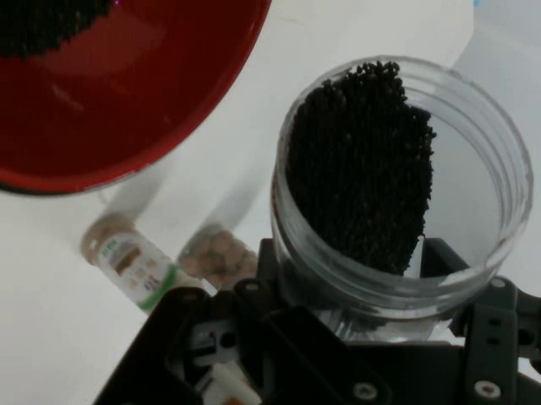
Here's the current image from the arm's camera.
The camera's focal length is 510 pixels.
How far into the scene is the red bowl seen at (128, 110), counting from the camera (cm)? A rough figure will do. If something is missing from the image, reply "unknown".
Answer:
Approx. 23 cm.
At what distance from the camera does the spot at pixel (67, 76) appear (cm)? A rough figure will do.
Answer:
Approx. 23 cm.
